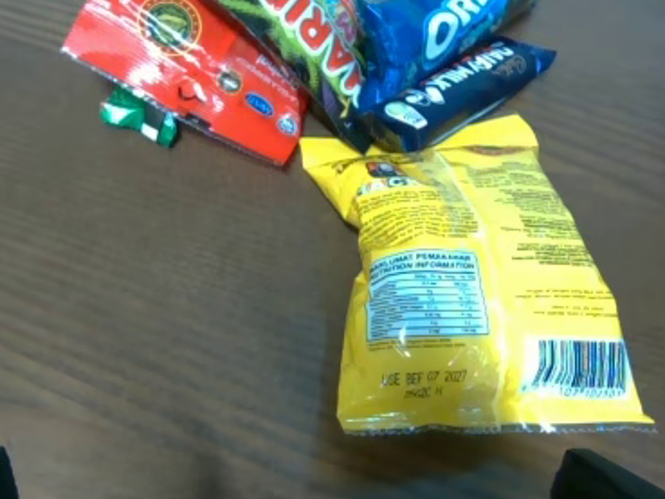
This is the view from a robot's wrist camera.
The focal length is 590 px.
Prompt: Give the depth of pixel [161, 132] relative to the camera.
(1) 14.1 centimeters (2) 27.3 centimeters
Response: 2

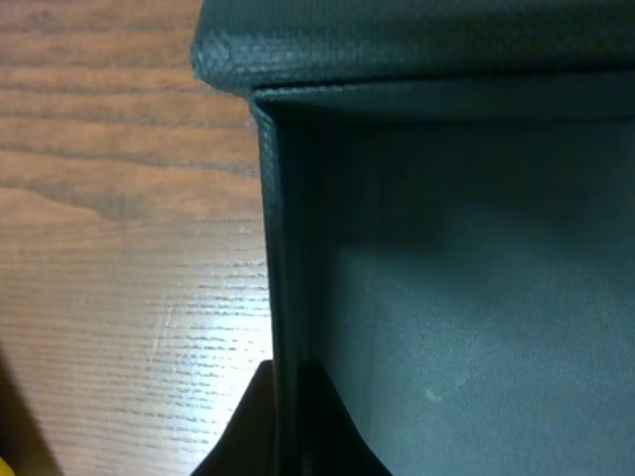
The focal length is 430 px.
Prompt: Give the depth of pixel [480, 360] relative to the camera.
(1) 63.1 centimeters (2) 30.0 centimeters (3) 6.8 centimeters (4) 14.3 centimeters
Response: 4

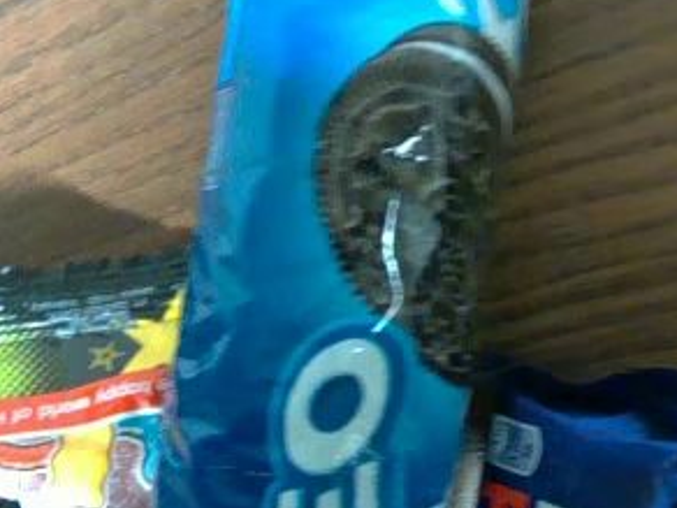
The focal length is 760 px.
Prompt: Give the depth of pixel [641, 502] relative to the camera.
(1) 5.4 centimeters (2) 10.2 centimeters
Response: 2

